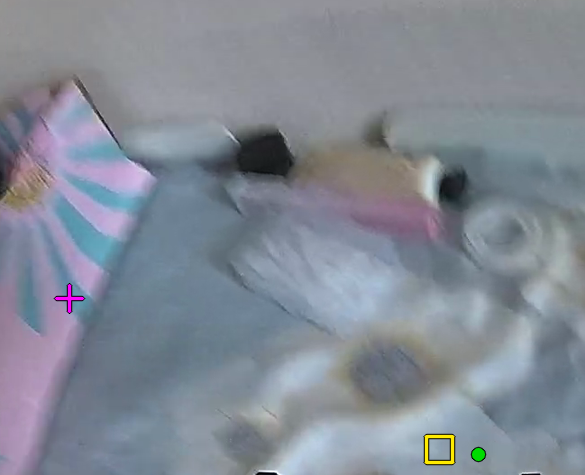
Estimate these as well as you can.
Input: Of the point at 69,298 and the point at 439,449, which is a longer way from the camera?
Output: the point at 69,298
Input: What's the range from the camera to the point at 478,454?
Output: approx. 0.195 m
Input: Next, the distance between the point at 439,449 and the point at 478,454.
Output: approx. 0.016 m
